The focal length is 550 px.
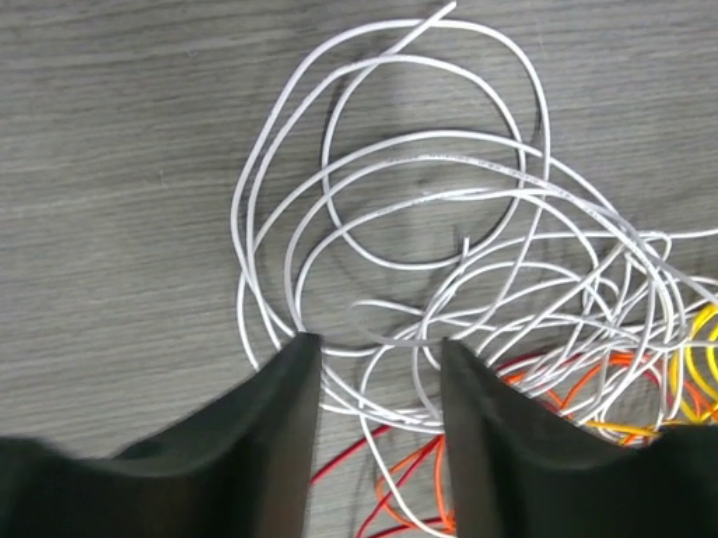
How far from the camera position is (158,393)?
0.19 m

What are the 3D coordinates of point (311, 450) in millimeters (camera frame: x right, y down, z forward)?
(-10, 40, 121)

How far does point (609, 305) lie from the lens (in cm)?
20.5

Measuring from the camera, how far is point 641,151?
18.1 cm

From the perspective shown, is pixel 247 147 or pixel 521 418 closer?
pixel 521 418

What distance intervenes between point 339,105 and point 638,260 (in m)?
0.12

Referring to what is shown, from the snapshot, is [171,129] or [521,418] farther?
[171,129]

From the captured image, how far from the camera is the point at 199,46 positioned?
146 mm

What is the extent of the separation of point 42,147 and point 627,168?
7.06 inches

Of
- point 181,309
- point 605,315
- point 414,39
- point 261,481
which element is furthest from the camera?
point 605,315

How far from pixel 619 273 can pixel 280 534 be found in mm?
165

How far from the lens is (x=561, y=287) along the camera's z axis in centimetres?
20.0

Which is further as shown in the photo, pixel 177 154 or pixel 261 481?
pixel 177 154

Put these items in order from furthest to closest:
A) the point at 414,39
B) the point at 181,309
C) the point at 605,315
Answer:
the point at 605,315, the point at 181,309, the point at 414,39

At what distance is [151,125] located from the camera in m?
0.15

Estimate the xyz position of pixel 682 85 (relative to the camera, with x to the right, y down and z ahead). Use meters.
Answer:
(0.105, -0.060, 0.173)

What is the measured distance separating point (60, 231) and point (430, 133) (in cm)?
11.1

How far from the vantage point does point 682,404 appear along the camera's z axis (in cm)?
22.8

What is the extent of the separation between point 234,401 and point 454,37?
0.12m

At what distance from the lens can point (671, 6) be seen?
0.527 ft

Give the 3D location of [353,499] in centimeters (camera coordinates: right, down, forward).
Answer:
(-0.2, 9.9, 23.3)

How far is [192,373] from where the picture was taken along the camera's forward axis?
19.1 centimetres
